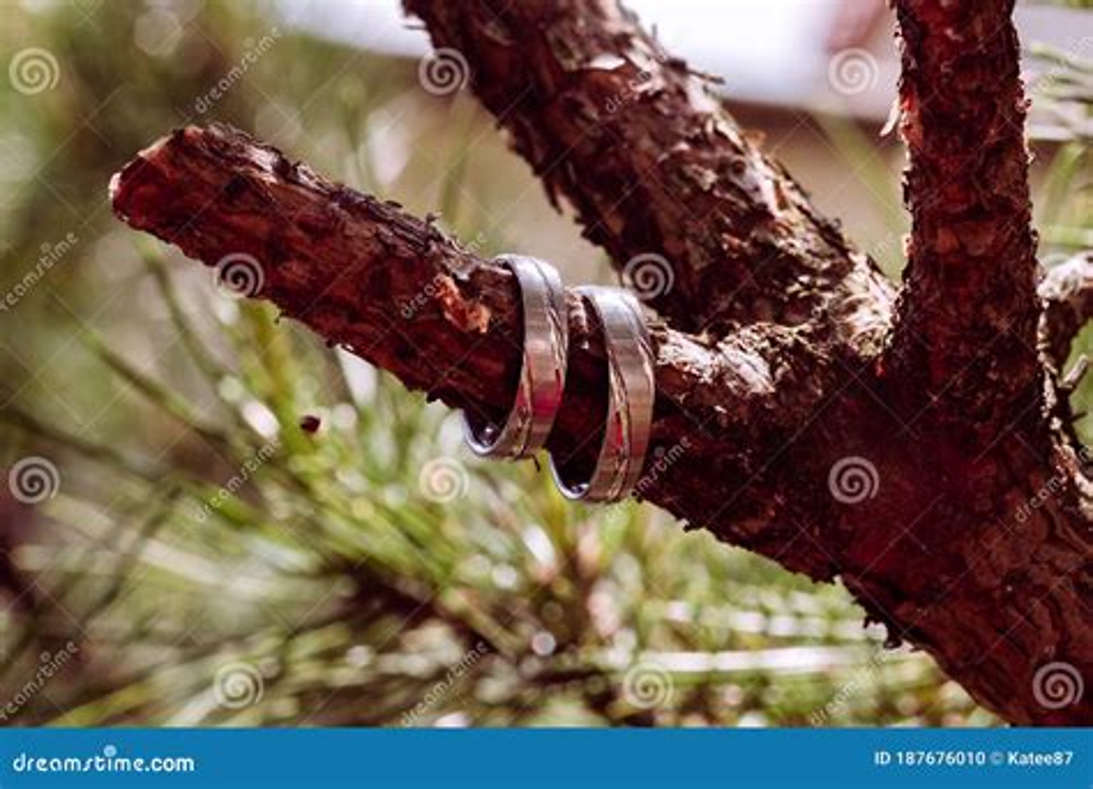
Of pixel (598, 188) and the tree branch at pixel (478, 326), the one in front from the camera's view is the tree branch at pixel (478, 326).
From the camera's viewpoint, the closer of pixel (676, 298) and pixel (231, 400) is pixel (676, 298).
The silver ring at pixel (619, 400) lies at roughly 0.21 m from the camera.
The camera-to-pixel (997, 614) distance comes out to 0.24 m.
